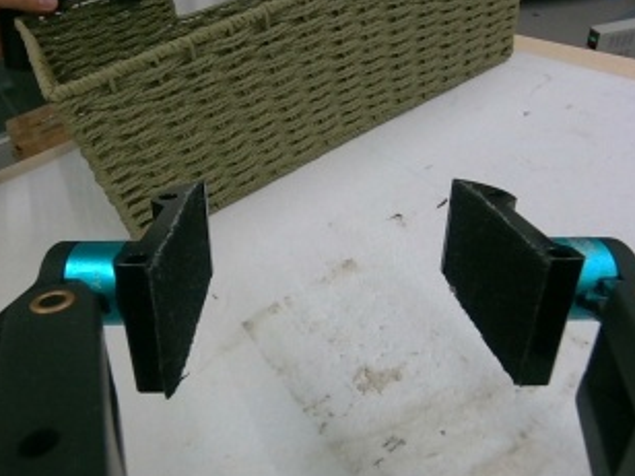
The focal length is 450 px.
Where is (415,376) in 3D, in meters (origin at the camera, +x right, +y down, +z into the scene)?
(0.045, 0.064, 0.209)

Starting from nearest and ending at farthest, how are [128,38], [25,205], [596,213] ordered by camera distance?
[596,213] → [25,205] → [128,38]

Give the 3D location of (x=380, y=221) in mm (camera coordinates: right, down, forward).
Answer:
(40, -11, 293)

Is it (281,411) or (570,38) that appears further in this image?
(570,38)

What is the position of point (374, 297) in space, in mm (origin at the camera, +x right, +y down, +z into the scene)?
(31, 33, 247)

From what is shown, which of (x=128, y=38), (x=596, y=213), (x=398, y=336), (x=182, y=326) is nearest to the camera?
(x=182, y=326)

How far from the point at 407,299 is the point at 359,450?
0.083 metres

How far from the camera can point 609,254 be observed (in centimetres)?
8.7

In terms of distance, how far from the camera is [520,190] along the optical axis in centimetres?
29.4

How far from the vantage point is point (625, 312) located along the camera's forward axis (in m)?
0.071

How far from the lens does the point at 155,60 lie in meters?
0.259

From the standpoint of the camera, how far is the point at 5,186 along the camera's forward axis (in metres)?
0.425

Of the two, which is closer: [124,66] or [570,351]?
[570,351]

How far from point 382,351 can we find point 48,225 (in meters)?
0.295

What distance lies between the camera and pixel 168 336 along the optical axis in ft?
0.271

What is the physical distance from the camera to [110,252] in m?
0.085

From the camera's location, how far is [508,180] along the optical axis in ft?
0.996

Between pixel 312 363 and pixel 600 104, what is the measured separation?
0.305 meters

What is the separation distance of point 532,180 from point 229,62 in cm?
21.1

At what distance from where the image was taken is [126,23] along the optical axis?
44.9cm

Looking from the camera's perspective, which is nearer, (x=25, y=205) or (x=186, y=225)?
(x=186, y=225)

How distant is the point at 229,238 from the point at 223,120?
80mm

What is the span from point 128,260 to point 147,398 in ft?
0.562
